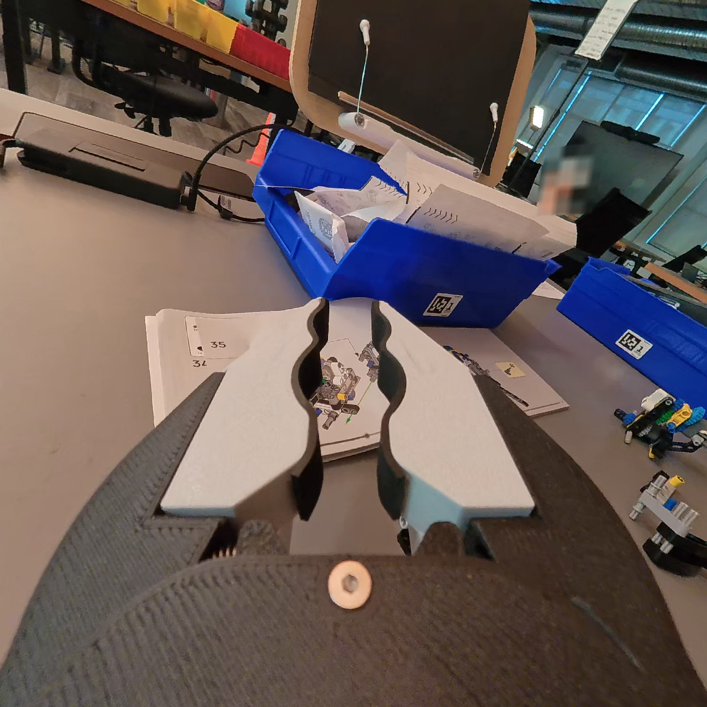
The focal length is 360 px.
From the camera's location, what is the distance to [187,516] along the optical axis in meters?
0.064

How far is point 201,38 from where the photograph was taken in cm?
126.2

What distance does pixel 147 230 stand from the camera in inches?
12.36

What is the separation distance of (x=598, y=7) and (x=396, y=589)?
689.9 centimetres

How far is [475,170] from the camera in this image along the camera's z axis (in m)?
0.478

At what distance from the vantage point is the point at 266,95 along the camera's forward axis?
1.497 m

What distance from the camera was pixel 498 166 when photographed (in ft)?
1.691

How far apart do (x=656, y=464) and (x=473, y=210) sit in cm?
31.2

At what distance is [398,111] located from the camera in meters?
0.410

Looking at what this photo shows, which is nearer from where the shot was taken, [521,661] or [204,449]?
[521,661]

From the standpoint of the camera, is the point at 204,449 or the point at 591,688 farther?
the point at 204,449

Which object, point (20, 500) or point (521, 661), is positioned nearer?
point (521, 661)

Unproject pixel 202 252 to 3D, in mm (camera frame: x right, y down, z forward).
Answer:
(-136, -93, 322)

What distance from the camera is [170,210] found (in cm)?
35.8

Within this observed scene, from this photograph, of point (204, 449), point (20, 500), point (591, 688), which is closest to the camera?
point (591, 688)

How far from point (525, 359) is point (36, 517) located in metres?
0.438

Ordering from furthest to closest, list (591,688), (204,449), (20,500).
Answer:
1. (20,500)
2. (204,449)
3. (591,688)

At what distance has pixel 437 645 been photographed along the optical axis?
0.152ft

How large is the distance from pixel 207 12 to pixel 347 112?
4.401ft

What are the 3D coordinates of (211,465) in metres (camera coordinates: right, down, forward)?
(-0.028, 0.022, 0.072)

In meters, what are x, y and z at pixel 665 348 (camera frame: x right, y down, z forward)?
(0.467, -0.010, 0.535)

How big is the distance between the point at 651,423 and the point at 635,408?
3.32 inches

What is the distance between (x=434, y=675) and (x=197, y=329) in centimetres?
23.6
